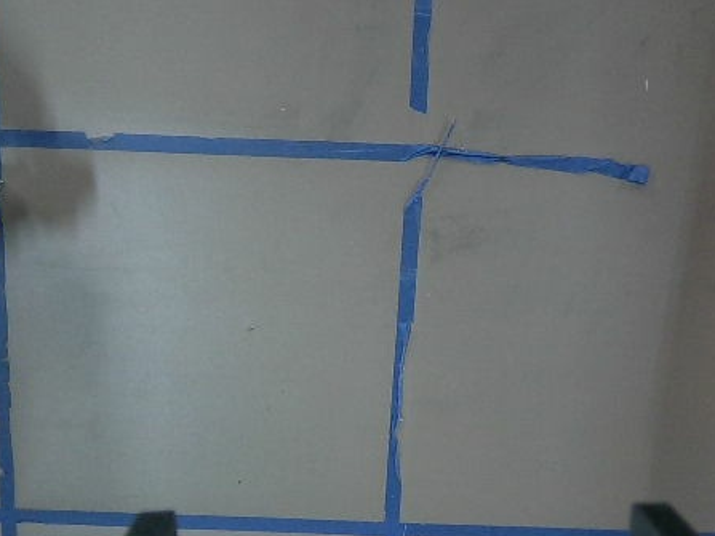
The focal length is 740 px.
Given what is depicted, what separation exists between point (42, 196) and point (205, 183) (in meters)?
0.096

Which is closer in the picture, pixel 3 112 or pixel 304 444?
pixel 3 112

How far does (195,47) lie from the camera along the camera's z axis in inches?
16.29

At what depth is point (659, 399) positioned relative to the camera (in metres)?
0.464

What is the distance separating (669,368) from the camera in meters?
0.460

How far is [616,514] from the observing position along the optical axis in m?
0.479

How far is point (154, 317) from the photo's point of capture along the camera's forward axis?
44.5 centimetres

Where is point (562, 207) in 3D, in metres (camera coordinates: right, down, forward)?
(0.120, -0.036, 0.438)

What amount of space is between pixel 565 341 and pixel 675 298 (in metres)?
0.071

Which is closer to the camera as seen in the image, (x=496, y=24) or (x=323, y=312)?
(x=496, y=24)

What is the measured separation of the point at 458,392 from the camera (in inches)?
18.07

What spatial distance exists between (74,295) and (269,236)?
123 millimetres

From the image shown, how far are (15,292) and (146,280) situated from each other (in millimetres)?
79

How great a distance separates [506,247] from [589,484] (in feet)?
0.535

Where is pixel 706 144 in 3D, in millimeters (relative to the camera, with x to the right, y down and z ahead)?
(202, -71, 433)

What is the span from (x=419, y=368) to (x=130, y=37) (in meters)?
0.256

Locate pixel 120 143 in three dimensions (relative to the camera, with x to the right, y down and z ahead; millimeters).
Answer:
(-136, -72, 423)

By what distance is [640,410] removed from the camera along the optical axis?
1.525 ft

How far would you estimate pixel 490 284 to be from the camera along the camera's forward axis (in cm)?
44.6

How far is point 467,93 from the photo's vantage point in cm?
42.3
